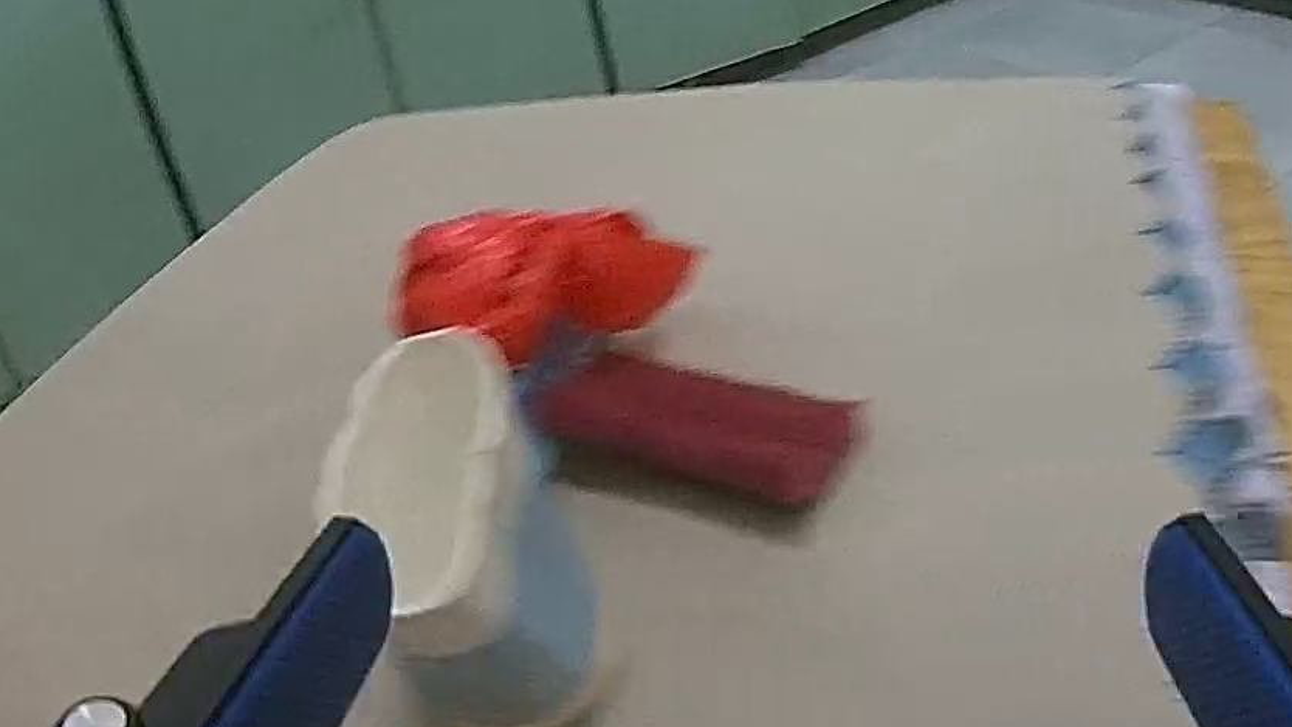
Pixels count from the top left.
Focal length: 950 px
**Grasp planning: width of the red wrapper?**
~1.6 in

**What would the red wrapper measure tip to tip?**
~3.5 in

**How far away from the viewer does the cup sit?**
~6.2 in

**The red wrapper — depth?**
~10.2 in

